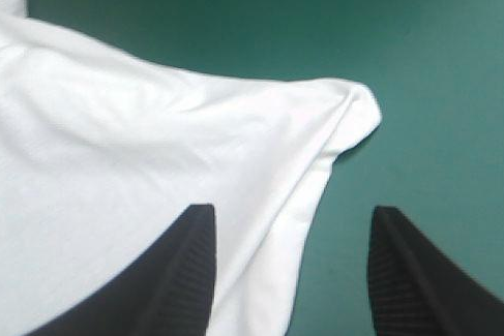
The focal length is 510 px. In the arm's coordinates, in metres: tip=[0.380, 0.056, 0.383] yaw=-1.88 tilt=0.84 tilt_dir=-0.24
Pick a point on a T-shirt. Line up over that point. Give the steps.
T-shirt: pixel (112, 152)
Going straight down, the gripper lands at: (314, 334)
Gap right in the image ≈ -0.182 m
Gap up in the image ≈ 0.149 m
Image right, in the arm's axes = (cos(yaw), sin(yaw)) = (cos(-1.88), sin(-1.88)) = (-0.304, -0.953)
Image up, in the arm's axes = (-sin(yaw), cos(yaw)) = (0.953, -0.304)
Move = gap right × image right + gap up × image up = -0.182 × (-0.304, -0.953) + 0.149 × (0.953, -0.304) = (0.197, 0.128) m
Goal = tip + move = (0.380, 0.056) + (0.197, 0.128) = (0.577, 0.184) m
Length of the move = √(0.197² + 0.128²) = 0.235 m
Lined up already (within 0.02 m)? 0.235 ≥ 0.02, so no
